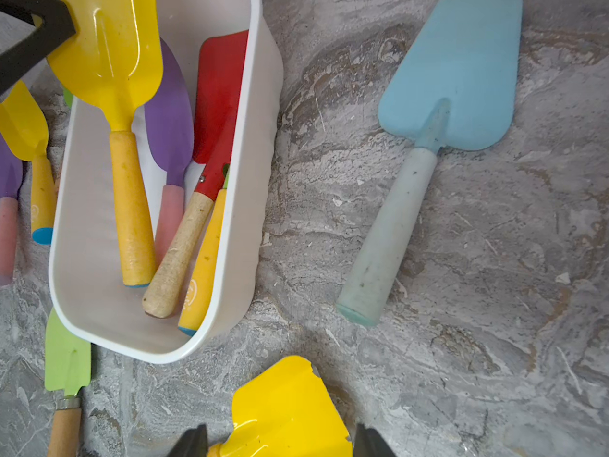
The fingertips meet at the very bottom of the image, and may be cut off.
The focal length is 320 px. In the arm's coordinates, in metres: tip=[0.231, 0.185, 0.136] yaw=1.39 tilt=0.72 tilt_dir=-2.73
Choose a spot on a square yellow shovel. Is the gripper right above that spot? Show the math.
Square yellow shovel: at (290, 456)
Spot straight below the gripper: (370, 368)
Error right in the picture ≈ -0.052 m
Error up in the picture ≈ -0.058 m
Picture right, in the arm's axes = (cos(yaw), sin(yaw)) = (cos(1.39), sin(1.39)) = (0.180, 0.984)
Picture up, in the arm's axes = (-sin(yaw), cos(yaw)) = (-0.984, 0.180)
Move = error right · picture right + error up · picture up = -0.052 · (0.180, 0.984) + (-0.058) · (-0.984, 0.180) = (0.048, -0.062) m
Target = tip + move = (0.231, 0.185) + (0.048, -0.062) = (0.279, 0.123) m
Distance to move = √(0.048² + (-0.062)²) = 0.078 m
Lined up (within 0.02 m)? 0.078 ≥ 0.02, so no
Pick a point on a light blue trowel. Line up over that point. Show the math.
Light blue trowel: at (454, 77)
Spot straight below the gripper: (370, 368)
Error right in the picture ≈ 0.056 m
Error up in the picture ≈ 0.168 m
Picture right, in the arm's axes = (cos(yaw), sin(yaw)) = (cos(1.39), sin(1.39)) = (0.180, 0.984)
Picture up, in the arm's axes = (-sin(yaw), cos(yaw)) = (-0.984, 0.180)
Move = error right · picture right + error up · picture up = 0.056 · (0.180, 0.984) + 0.168 · (-0.984, 0.180) = (-0.155, 0.085) m
Target = tip + move = (0.231, 0.185) + (-0.155, 0.085) = (0.076, 0.270) m
Distance to move = √((-0.155)² + 0.085²) = 0.177 m
Lined up to begin with (within 0.02 m)? 0.177 ≥ 0.02, so no
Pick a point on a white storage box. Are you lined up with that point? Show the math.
White storage box: at (74, 257)
Spot straight below the gripper: (370, 368)
Error right in the picture ≈ -0.221 m
Error up in the picture ≈ 0.071 m
Picture right, in the arm's axes = (cos(yaw), sin(yaw)) = (cos(1.39), sin(1.39)) = (0.180, 0.984)
Picture up, in the arm's axes = (-sin(yaw), cos(yaw)) = (-0.984, 0.180)
Move = error right · picture right + error up · picture up = -0.221 · (0.180, 0.984) + 0.071 · (-0.984, 0.180) = (-0.110, -0.205) m
Target = tip + move = (0.231, 0.185) + (-0.110, -0.205) = (0.121, -0.020) m
Distance to move = √((-0.110)² + (-0.205)²) = 0.233 m
Lined up (within 0.02 m)? 0.233 ≥ 0.02, so no
